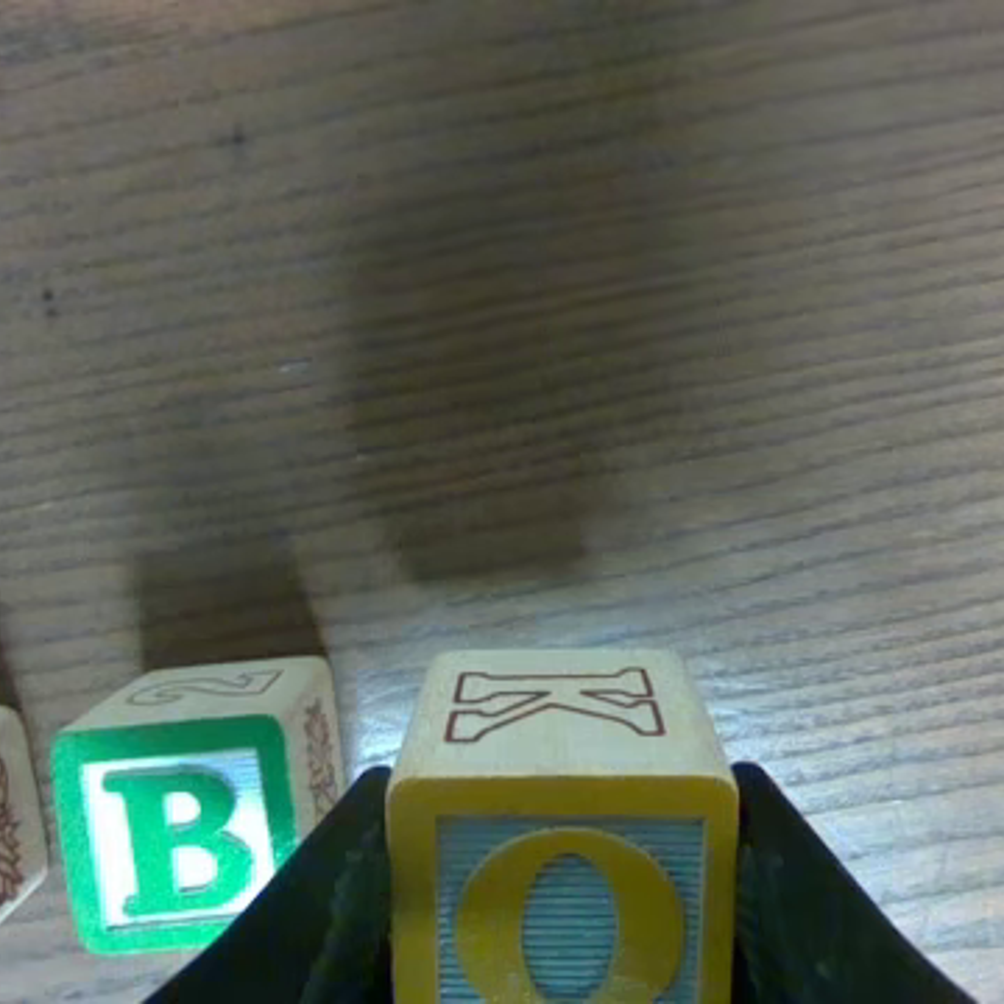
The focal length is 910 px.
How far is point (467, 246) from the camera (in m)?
0.14
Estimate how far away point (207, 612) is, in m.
0.14
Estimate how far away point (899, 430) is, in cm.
14.4
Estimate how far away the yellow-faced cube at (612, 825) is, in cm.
7.6
